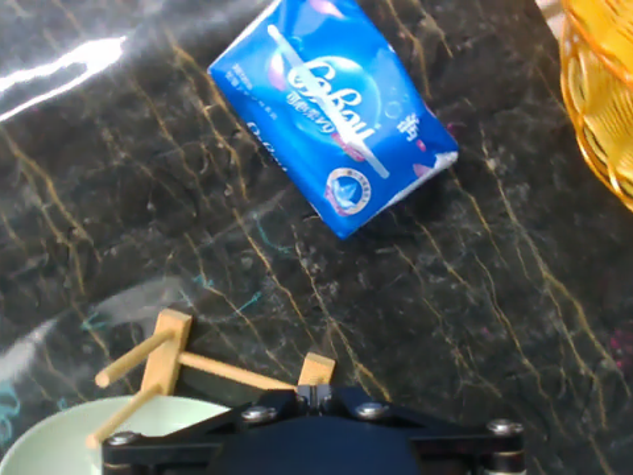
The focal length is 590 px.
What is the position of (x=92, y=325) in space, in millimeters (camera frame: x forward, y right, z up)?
(466, -173, -68)

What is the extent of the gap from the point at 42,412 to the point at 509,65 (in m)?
0.439

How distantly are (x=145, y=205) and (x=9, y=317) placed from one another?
147mm

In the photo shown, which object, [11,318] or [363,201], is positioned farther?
[11,318]

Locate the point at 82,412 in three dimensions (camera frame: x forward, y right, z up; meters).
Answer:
(0.405, -0.157, -0.117)

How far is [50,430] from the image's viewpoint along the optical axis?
38.0 centimetres

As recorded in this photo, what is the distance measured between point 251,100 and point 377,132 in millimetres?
84

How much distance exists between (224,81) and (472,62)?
163 mm

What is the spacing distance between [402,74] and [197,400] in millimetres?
282

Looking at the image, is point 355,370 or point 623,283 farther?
point 355,370

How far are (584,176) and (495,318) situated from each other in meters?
0.113

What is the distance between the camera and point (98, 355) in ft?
1.540

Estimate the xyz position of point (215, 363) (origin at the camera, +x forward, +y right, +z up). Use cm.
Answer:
(44.8, -7.5, -9.4)

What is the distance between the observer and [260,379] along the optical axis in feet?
1.454

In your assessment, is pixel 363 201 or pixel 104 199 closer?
pixel 363 201

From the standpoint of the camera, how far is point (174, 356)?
1.463 ft

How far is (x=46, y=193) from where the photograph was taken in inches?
17.90

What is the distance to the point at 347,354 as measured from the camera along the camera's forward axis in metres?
0.438

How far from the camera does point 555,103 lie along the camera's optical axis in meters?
0.389

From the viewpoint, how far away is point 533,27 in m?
0.384

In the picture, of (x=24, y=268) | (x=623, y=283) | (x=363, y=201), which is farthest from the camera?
(x=24, y=268)

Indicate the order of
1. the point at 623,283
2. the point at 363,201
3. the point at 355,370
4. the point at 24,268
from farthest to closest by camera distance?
the point at 24,268 > the point at 355,370 > the point at 623,283 > the point at 363,201

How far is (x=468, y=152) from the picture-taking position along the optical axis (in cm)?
40.2
